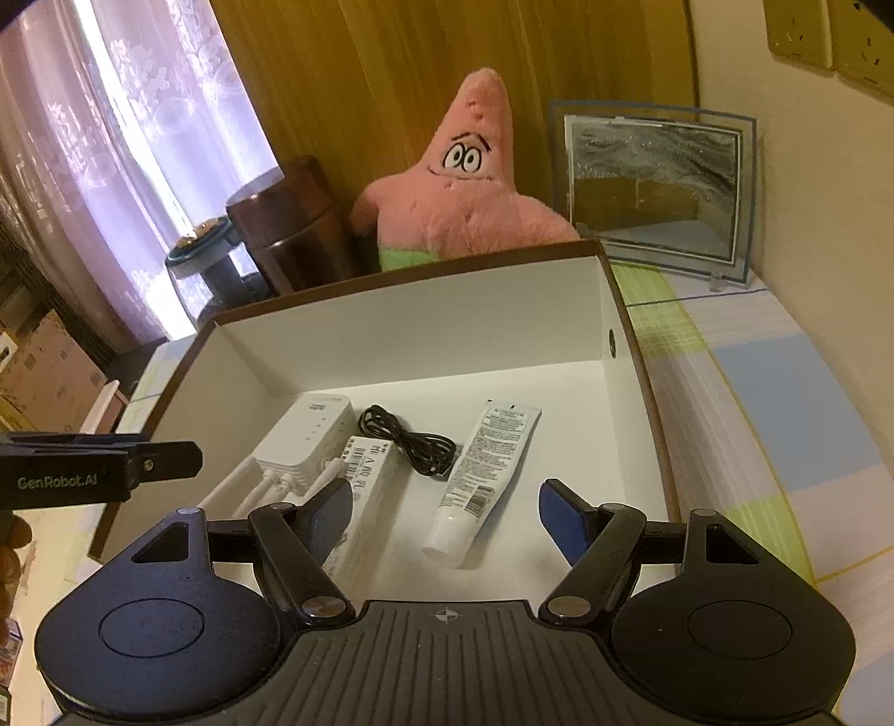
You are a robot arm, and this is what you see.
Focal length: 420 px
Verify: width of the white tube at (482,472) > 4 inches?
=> nope
